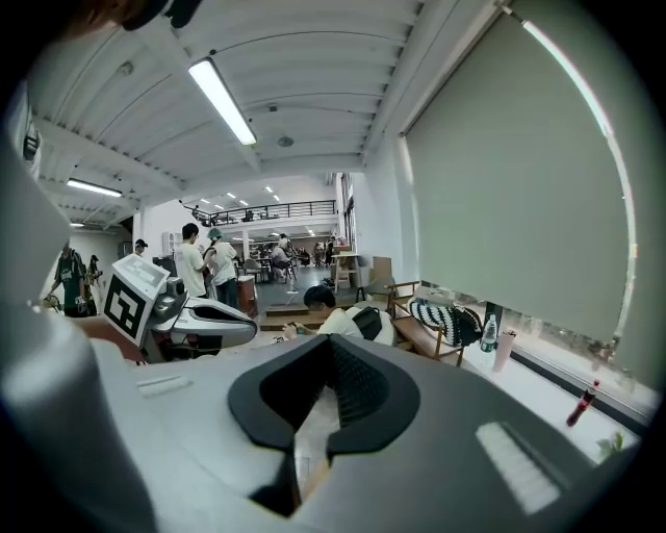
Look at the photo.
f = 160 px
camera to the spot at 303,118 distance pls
About 1610 millimeters.
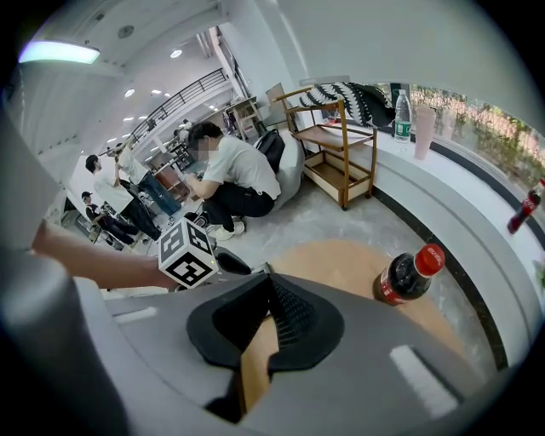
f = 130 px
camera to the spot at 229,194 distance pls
About 819 millimeters.
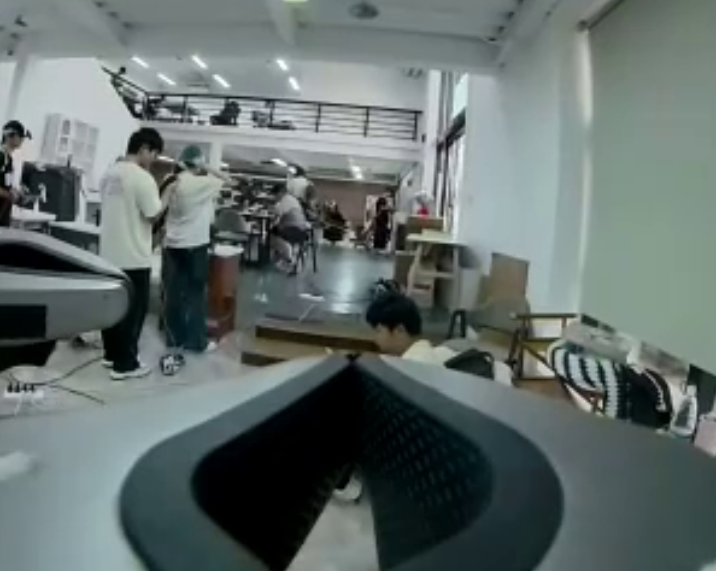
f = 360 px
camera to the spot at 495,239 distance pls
About 3023 millimeters.
